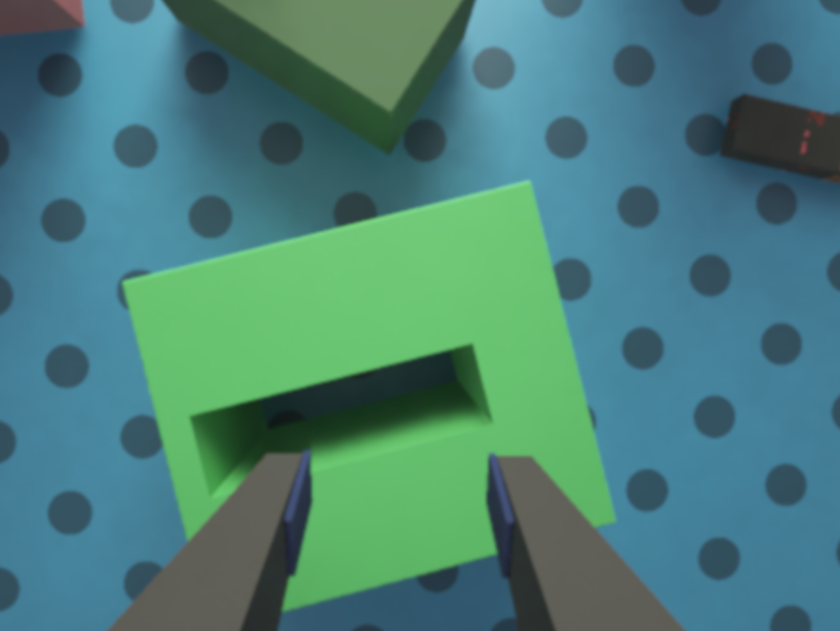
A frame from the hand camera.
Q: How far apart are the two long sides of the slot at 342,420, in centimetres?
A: 2
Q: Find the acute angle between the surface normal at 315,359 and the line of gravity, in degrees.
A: 0
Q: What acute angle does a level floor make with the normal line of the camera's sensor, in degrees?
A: 86
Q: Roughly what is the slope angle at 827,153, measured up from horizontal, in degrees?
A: 0
